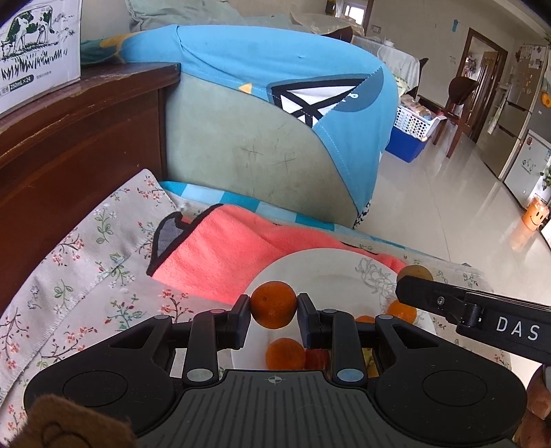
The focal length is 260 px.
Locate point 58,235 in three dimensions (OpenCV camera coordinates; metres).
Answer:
(-0.230, -0.003, 0.201)

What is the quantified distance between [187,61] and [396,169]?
4.516ft

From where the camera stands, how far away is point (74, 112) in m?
0.161

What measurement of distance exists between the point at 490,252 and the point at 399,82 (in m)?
1.094

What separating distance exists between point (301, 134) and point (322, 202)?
0.322 feet

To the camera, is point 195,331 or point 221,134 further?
point 221,134

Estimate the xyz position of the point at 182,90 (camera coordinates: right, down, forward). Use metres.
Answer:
(-0.131, -0.208, 0.300)

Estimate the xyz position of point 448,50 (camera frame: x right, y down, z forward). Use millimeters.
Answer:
(2813, -3063, 2625)

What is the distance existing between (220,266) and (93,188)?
0.587ft

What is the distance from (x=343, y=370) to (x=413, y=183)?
1.467m

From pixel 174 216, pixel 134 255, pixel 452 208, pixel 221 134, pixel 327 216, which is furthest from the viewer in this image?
pixel 452 208

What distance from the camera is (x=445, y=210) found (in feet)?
3.741

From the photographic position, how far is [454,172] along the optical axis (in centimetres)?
163.2

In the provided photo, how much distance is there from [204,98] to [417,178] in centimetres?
141.6

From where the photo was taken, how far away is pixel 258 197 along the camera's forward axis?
376 millimetres

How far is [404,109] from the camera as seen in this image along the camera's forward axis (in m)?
1.281

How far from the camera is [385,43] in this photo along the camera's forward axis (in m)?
1.647

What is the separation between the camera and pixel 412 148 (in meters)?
1.404

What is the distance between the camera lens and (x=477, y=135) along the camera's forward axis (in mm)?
3015

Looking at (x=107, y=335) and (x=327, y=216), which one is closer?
(x=107, y=335)

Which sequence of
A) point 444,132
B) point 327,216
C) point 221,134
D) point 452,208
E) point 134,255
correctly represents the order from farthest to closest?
point 444,132
point 452,208
point 327,216
point 221,134
point 134,255

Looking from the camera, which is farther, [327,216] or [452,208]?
[452,208]

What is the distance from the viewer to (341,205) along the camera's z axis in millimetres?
342
